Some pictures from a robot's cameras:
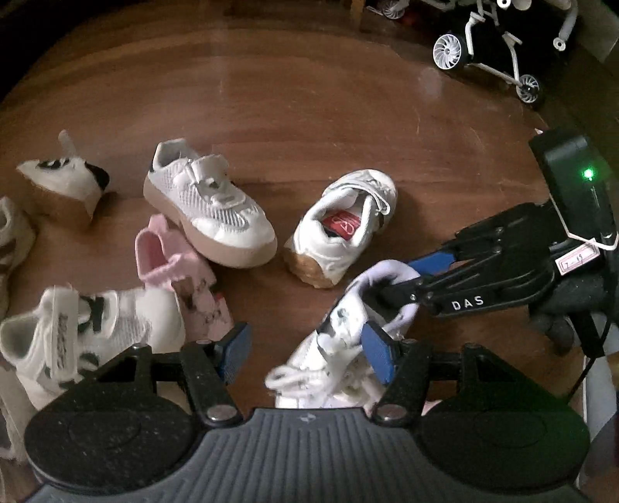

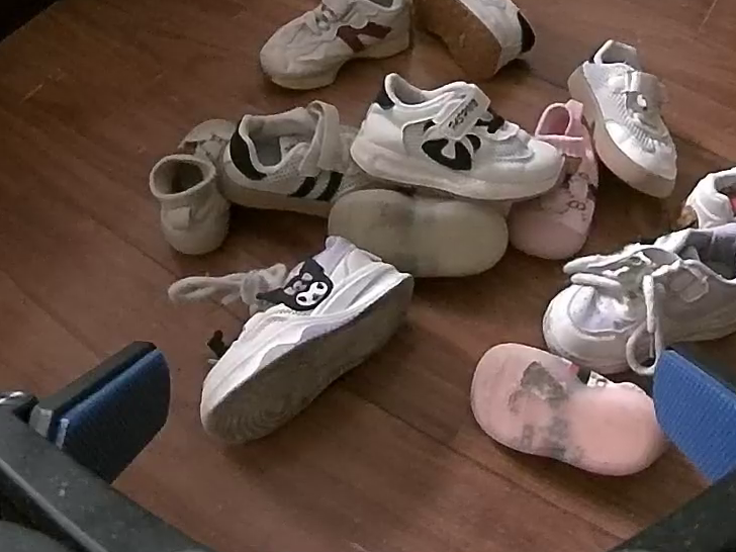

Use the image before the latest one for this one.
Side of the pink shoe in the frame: left.
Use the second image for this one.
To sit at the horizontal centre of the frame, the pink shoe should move left.
